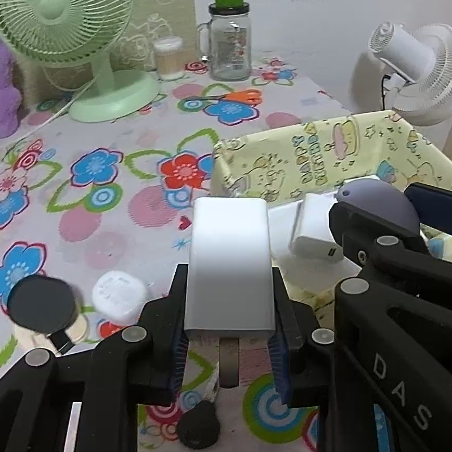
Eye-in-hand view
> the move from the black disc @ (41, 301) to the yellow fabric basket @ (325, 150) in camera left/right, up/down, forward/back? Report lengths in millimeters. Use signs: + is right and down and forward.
252, -134, 56
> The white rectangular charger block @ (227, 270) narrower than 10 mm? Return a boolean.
False
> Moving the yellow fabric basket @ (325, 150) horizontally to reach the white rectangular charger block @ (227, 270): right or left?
left
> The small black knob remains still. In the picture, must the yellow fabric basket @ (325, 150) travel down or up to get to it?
down
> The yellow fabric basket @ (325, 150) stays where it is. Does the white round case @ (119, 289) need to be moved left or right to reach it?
right
